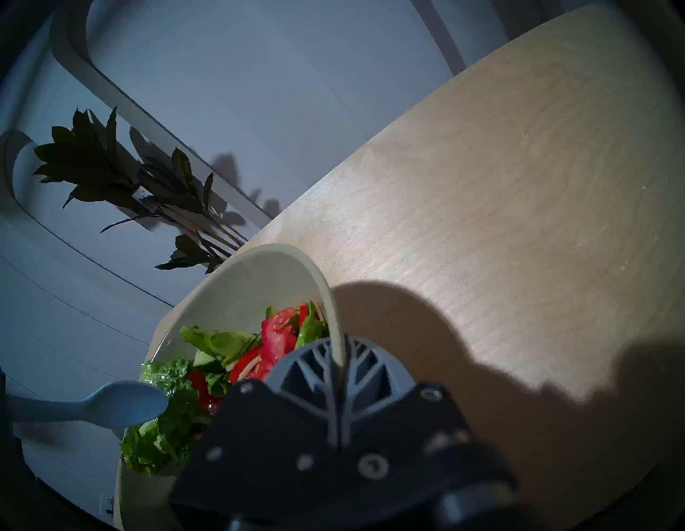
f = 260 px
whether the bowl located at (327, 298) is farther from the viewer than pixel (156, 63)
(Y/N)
N

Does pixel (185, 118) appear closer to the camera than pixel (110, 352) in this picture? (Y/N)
Y

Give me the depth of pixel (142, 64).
1016 millimeters

